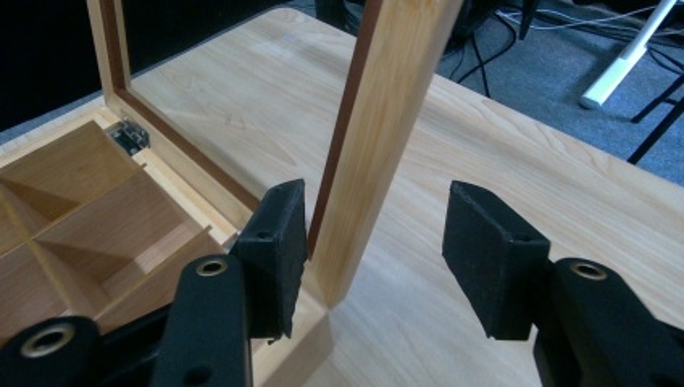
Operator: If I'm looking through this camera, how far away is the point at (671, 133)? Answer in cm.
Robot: 114
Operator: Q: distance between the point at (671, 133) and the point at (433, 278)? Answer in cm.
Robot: 138
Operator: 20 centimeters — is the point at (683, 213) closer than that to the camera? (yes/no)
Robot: no
